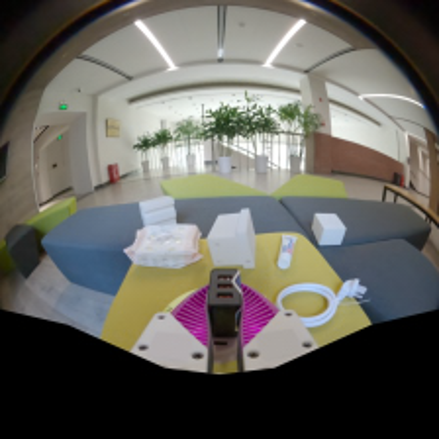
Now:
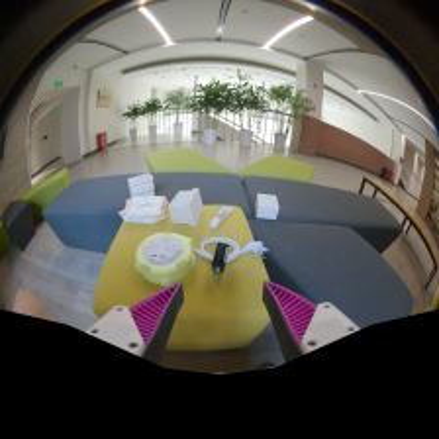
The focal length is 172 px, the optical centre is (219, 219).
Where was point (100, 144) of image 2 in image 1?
[112, 176]
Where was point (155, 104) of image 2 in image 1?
[165, 135]
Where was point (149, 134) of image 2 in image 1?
[162, 166]
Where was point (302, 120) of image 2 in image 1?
[314, 138]
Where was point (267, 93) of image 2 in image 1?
[277, 113]
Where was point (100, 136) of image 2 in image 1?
[112, 167]
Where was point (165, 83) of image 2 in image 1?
[173, 114]
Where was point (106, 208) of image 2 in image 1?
[113, 242]
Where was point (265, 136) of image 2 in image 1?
[279, 160]
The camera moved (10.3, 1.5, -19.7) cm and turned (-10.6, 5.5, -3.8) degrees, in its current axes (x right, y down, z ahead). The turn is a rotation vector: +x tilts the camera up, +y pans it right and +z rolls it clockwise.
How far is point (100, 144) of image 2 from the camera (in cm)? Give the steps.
In image 1: (112, 176)
Lens distortion: too large to triangulate
Depth by eye ~ 374.4 cm
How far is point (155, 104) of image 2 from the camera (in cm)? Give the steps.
In image 1: (165, 135)
Lens distortion: too large to triangulate
Depth by eye ~ 447.8 cm
